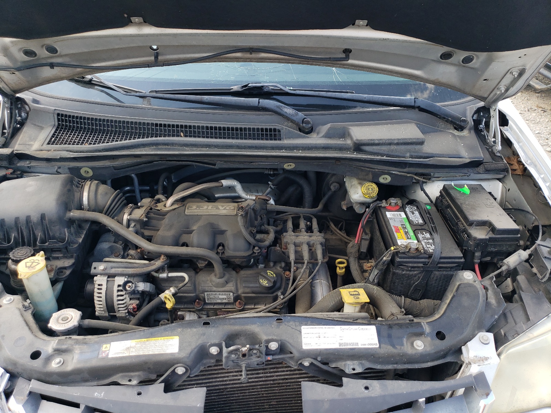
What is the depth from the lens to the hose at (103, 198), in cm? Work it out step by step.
Edges: (80, 193), (126, 205)
Real span across the view: about 14.3 cm
Span in the image = sqrt((126 - 80)^2 + (205 - 193)^2) = 48 px
Focal length: about 410 px
Depth = focal length * real span / span in the image = 410 * 14.3 / 48 = 122.1 cm
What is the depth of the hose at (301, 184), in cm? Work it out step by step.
Edges: (275, 178), (312, 205)
Real span across the view: about 13.7 cm
Span in the image = sqrt((312 - 275)^2 + (205 - 178)^2) = 46 px
Depth = focal length * real span / span in the image = 410 * 13.7 / 46 = 122.1 cm
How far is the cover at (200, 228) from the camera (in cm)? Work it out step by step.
Edges: (161, 224), (262, 249)
Real span across the view: about 28.6 cm
Span in the image = sqrt((262 - 161)^2 + (249 - 224)^2) = 104 px
Depth = focal length * real span / span in the image = 410 * 28.6 / 104 = 112.8 cm
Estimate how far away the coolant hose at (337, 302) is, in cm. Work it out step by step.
Edges: (312, 306), (402, 313)
Real span across the view: about 21.2 cm
Span in the image = sqrt((402 - 312)^2 + (313 - 306)^2) = 90 px
Depth = focal length * real span / span in the image = 410 * 21.2 / 90 = 96.6 cm
